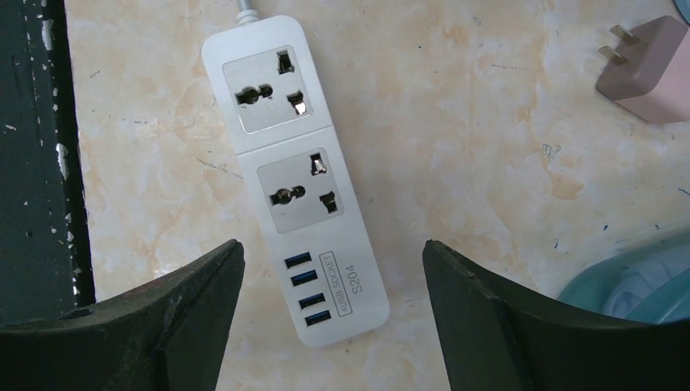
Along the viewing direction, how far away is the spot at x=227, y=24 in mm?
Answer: ~187 millimetres
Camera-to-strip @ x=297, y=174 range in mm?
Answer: ~168 millimetres
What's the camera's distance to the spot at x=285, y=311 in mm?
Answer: ~204 millimetres
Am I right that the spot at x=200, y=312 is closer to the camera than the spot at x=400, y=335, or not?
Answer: Yes
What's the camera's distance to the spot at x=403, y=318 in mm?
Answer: ~211 millimetres
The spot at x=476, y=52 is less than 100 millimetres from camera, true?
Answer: No
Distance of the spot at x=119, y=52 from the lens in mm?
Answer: ~183 millimetres
